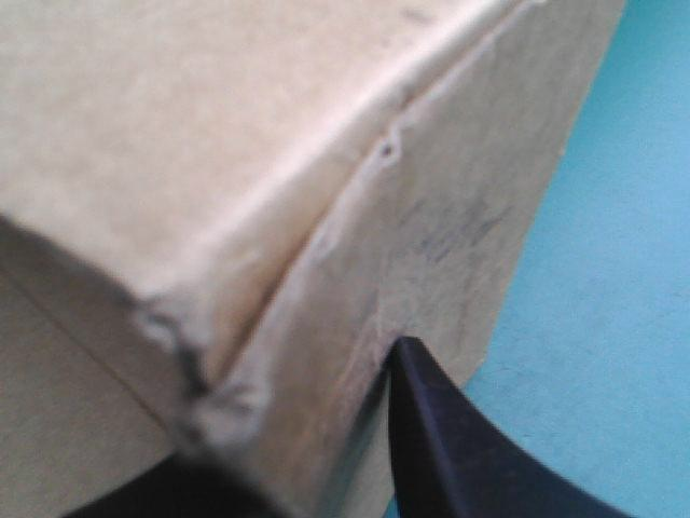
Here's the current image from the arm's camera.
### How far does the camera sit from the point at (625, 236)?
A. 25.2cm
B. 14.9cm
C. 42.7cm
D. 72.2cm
A

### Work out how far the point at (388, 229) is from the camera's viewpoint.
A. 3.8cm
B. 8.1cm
B

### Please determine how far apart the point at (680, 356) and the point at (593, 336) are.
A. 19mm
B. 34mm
B

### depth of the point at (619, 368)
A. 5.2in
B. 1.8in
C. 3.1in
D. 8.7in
D

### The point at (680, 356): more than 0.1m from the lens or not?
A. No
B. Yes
B

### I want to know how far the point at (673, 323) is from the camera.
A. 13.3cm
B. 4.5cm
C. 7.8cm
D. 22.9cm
D

